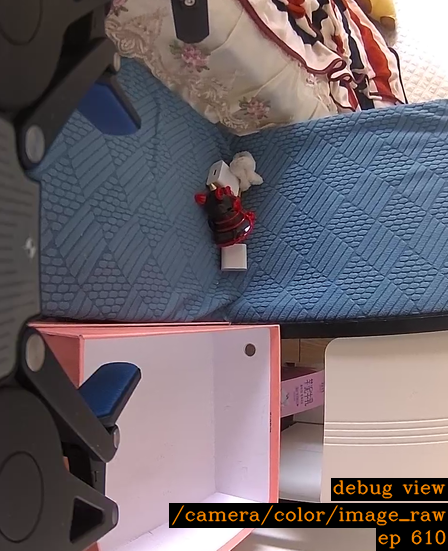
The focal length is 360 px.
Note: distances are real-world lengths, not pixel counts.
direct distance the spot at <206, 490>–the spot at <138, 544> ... 159 mm
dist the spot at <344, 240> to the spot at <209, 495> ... 443 mm
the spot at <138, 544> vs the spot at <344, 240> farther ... The spot at <344, 240>
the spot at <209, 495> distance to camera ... 485 mm
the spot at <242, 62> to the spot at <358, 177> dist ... 247 mm
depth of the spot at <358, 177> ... 494 mm
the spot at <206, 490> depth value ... 483 mm
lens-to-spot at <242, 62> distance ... 466 mm
